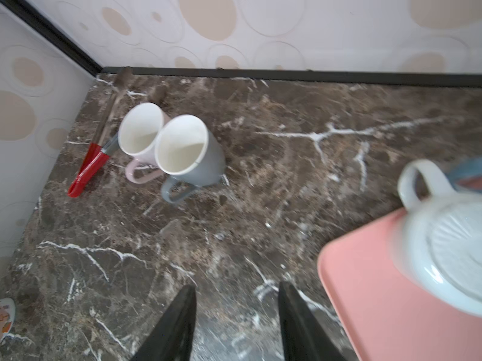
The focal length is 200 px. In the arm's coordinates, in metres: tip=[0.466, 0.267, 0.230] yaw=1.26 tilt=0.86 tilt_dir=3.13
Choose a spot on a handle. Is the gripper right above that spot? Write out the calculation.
Handle: pixel (437, 184)
Spot straight below the gripper: (285, 267)
Gap right in the picture ≈ 0.154 m
Gap up in the picture ≈ 0.073 m
Picture right, in the arm's axes = (cos(yaw), sin(yaw)) = (cos(1.26), sin(1.26)) = (0.306, 0.952)
Picture up, in the arm's axes = (-sin(yaw), cos(yaw)) = (-0.952, 0.306)
Move = gap right * picture right + gap up * picture up = 0.154 * (0.306, 0.952) + 0.073 * (-0.952, 0.306) = (-0.022, 0.169) m
Target = tip + move = (0.466, 0.267) + (-0.022, 0.169) = (0.444, 0.436) m
Length of the move = sqrt((-0.022)^2 + 0.169^2) = 0.170 m
Lined up (within 0.02 m)? 0.170 >= 0.02, so no
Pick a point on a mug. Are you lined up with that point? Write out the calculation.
Mug: pixel (178, 155)
Spot straight below the gripper: (285, 267)
Gap right in the picture ≈ -0.138 m
Gap up in the picture ≈ 0.150 m
Picture right, in the arm's axes = (cos(yaw), sin(yaw)) = (cos(1.26), sin(1.26)) = (0.306, 0.952)
Picture up, in the arm's axes = (-sin(yaw), cos(yaw)) = (-0.952, 0.306)
Move = gap right * picture right + gap up * picture up = -0.138 * (0.306, 0.952) + 0.150 * (-0.952, 0.306) = (-0.185, -0.085) m
Target = tip + move = (0.466, 0.267) + (-0.185, -0.085) = (0.281, 0.182) m
Length of the move = sqrt((-0.185)^2 + (-0.085)^2) = 0.204 m
Lined up (within 0.02 m)? 0.204 >= 0.02, so no
